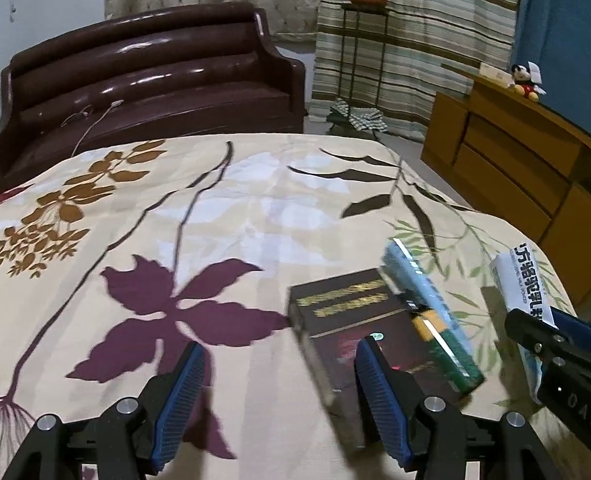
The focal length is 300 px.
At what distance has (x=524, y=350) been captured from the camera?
0.418 feet

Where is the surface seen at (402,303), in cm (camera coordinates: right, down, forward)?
(5.8, 3.3, 15.0)

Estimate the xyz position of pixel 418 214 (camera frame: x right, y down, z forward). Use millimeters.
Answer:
(113, -26, 259)

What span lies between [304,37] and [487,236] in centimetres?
228.5

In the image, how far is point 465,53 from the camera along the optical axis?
4.841 ft

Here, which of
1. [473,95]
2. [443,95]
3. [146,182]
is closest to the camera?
[146,182]

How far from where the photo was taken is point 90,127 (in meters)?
1.21

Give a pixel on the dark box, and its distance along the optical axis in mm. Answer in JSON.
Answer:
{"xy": [339, 315], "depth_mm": 141}

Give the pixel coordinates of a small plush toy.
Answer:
(526, 79)

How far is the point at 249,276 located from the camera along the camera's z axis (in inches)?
7.17

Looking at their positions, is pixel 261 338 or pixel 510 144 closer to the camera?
pixel 261 338

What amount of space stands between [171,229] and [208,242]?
36 mm

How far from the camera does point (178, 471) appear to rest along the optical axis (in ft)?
0.31

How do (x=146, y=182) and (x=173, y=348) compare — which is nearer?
(x=173, y=348)

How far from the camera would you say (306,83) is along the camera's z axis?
2.17 meters

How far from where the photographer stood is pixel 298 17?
1.80m

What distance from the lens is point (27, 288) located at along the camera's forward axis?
0.519ft

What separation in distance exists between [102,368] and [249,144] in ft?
1.07

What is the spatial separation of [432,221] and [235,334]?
199 mm
